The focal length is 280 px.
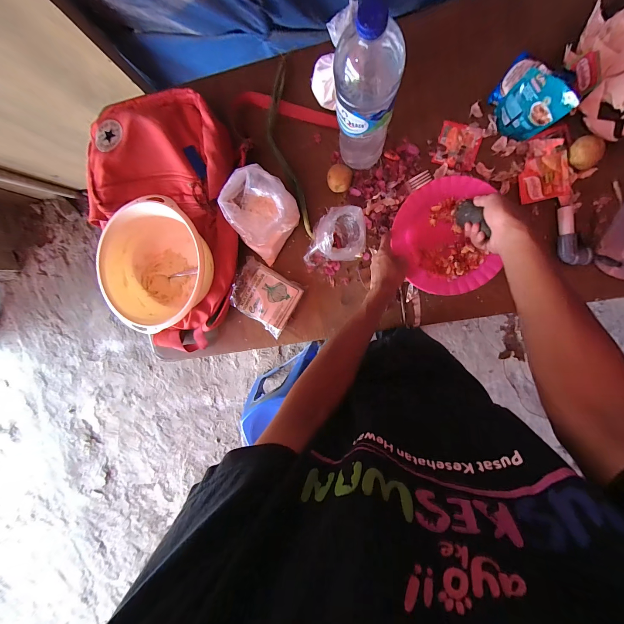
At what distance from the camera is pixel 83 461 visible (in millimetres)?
1749

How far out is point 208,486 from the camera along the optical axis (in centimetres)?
25.0

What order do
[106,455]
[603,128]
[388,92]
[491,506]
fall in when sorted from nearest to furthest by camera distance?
[491,506] < [388,92] < [603,128] < [106,455]

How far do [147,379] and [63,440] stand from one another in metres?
0.663

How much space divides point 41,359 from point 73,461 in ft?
2.163

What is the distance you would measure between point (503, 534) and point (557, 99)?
24.42 inches

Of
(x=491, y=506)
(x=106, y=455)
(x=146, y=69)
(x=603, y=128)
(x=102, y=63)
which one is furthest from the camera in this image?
(x=106, y=455)

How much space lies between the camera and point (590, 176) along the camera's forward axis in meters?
0.536

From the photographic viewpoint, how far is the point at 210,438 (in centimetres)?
160.3

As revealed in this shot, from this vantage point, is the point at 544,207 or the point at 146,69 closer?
the point at 544,207

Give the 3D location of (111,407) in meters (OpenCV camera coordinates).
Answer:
(-1.183, 0.562, 1.667)

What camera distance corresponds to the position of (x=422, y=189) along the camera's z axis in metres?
0.550

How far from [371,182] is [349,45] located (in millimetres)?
285

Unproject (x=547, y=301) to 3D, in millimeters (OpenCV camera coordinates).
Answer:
(269, -12, 322)

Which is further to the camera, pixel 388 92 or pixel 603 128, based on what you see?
pixel 603 128

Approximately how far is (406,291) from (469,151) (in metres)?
0.301

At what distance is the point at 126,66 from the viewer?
2.634 ft

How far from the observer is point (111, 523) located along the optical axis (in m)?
1.795

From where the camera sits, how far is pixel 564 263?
0.558 m

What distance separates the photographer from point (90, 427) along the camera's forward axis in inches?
67.03

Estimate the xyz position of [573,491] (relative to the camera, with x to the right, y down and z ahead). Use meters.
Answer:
(0.176, 0.121, 0.190)

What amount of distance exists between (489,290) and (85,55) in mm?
1146

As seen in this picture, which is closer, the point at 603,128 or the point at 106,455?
the point at 603,128
